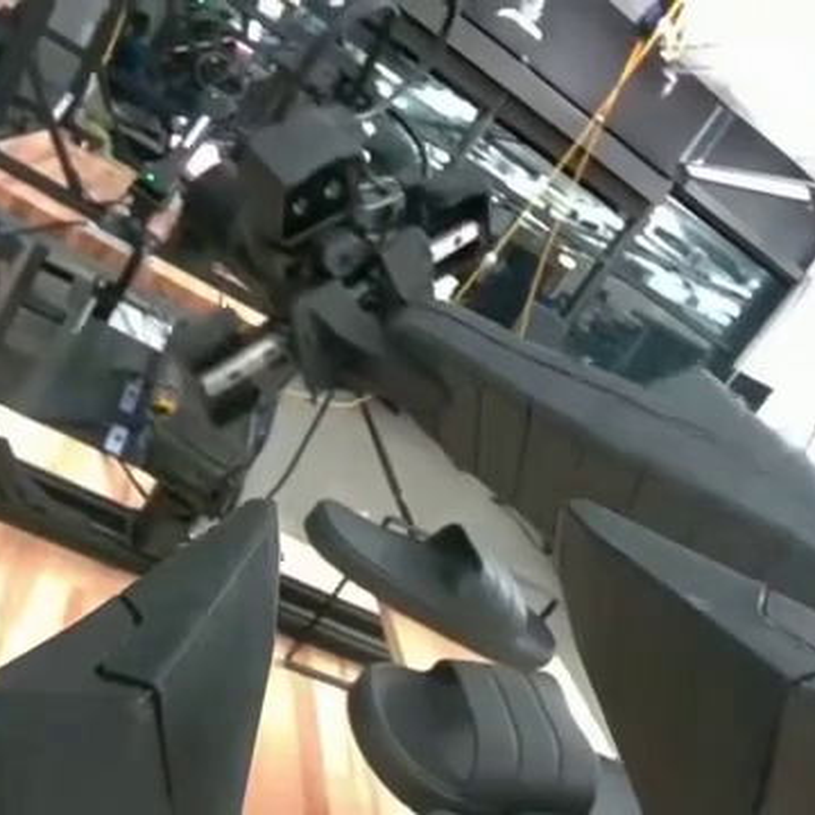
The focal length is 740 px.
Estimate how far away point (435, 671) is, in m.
0.458
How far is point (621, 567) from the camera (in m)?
0.087
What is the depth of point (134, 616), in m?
0.068
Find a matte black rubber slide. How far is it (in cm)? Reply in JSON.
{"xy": [433, 578], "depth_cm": 58.7}
